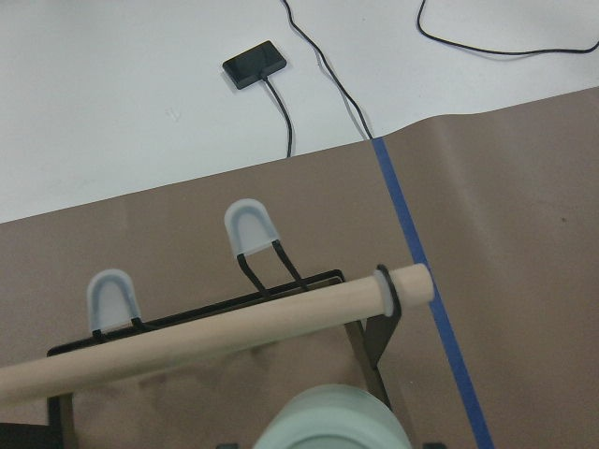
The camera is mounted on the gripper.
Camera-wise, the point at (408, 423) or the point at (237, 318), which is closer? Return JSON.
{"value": "point at (237, 318)"}
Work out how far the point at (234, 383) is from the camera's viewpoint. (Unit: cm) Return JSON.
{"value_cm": 31.2}
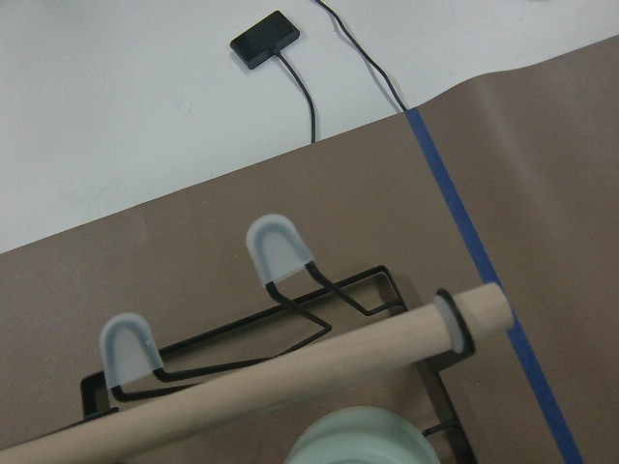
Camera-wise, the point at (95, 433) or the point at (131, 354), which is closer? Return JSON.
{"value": "point at (95, 433)"}
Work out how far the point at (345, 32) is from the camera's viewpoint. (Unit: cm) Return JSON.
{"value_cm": 52.7}
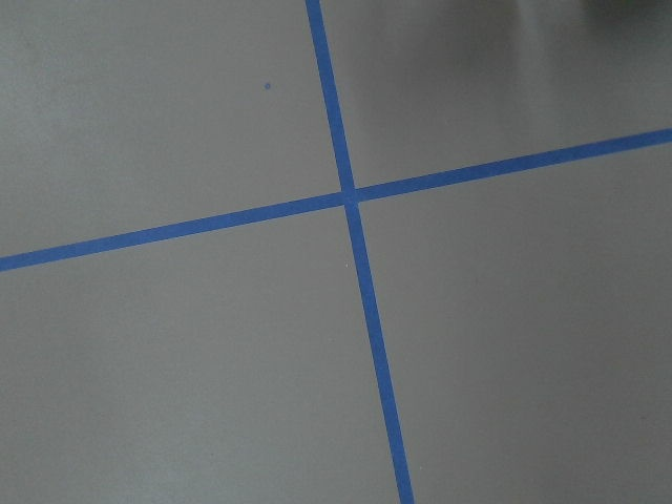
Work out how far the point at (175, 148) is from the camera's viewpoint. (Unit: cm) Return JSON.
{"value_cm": 36.3}
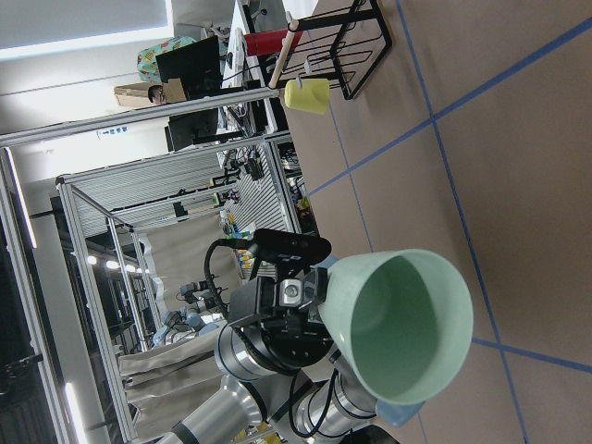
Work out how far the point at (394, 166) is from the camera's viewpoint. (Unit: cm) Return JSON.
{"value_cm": 89.1}
